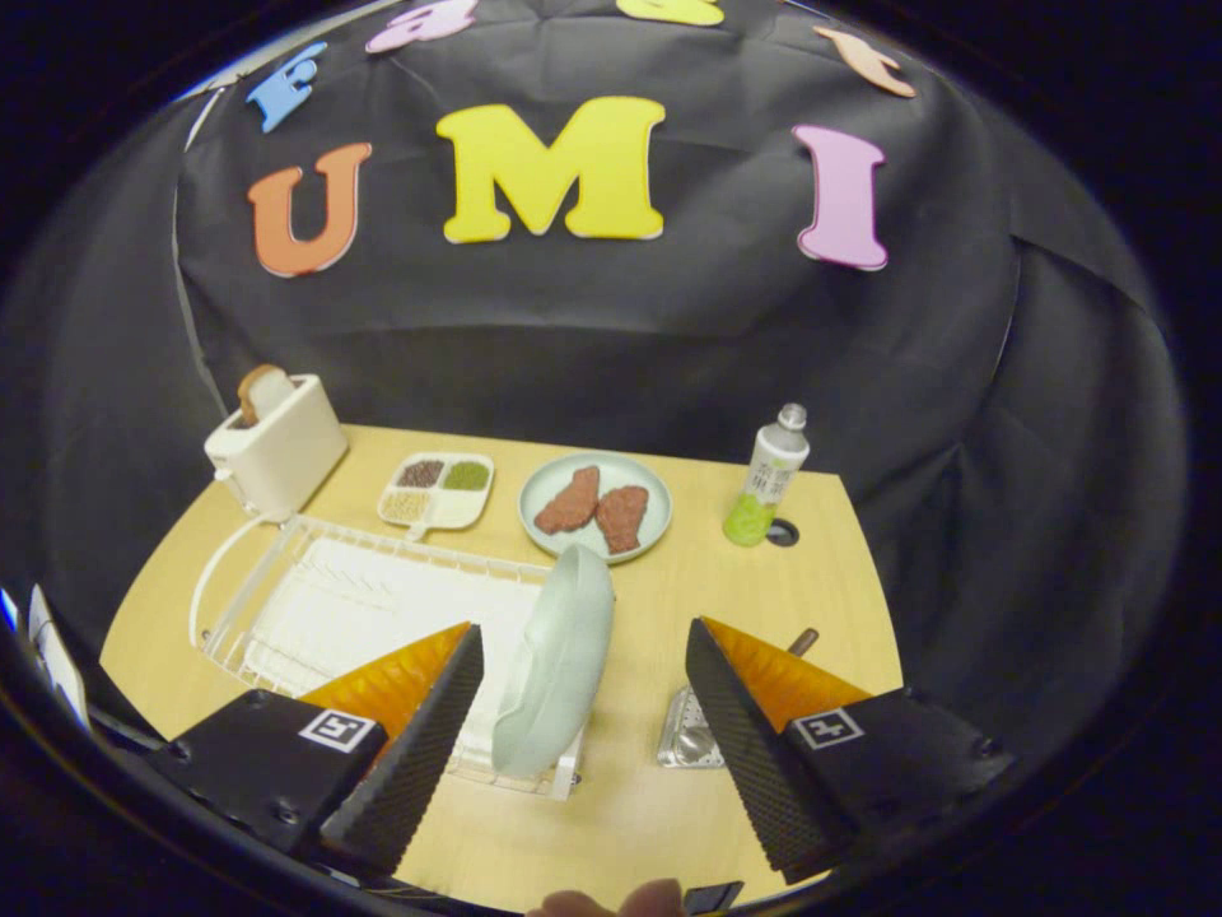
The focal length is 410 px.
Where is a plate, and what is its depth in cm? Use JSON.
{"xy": [623, 473], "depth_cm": 61.5}
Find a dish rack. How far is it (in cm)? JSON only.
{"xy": [346, 594], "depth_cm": 41.6}
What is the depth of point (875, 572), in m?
0.452
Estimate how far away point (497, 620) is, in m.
0.408
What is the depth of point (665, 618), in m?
0.421
